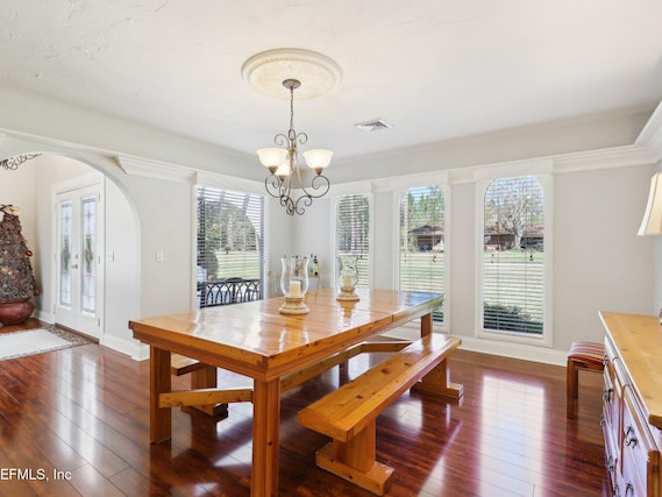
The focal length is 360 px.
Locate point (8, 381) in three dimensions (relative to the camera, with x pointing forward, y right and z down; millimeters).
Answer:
(3184, -3013, 1239)

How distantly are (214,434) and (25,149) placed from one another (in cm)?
293

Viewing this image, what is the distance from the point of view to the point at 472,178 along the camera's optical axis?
14.4 ft

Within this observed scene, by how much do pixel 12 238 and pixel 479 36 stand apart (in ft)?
22.9

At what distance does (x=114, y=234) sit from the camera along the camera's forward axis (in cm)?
433

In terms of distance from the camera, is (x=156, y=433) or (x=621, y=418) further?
(x=156, y=433)

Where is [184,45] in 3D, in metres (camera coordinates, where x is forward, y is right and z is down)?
(2.27, -0.95, -1.32)

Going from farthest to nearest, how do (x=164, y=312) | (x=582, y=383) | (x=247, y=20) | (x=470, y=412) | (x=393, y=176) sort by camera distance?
(x=393, y=176) → (x=164, y=312) → (x=582, y=383) → (x=470, y=412) → (x=247, y=20)

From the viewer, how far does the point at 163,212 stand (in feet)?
13.5

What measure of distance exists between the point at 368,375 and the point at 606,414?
1432 mm

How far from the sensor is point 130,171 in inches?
148

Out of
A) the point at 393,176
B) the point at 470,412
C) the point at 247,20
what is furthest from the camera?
the point at 393,176

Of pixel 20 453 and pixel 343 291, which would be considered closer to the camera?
pixel 20 453

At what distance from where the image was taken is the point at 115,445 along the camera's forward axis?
7.20ft

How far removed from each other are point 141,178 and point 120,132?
0.51 metres

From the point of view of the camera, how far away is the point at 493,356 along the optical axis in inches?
165

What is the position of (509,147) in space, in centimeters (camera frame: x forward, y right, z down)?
(417, 203, -116)

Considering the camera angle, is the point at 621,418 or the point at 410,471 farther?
the point at 410,471

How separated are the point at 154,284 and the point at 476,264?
3.81 metres

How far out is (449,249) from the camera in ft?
15.0

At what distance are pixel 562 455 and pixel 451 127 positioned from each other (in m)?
3.09

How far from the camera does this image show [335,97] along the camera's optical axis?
3.10m

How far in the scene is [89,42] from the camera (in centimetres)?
221
